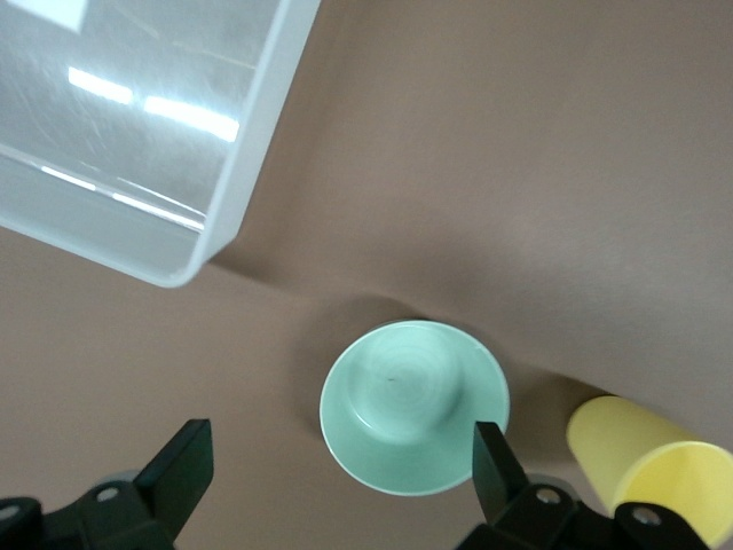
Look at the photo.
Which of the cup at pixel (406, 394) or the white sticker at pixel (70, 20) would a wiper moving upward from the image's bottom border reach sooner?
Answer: the cup
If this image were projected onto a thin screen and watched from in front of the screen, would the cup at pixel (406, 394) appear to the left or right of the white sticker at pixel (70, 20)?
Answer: right
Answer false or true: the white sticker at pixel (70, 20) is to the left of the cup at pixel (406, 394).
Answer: true
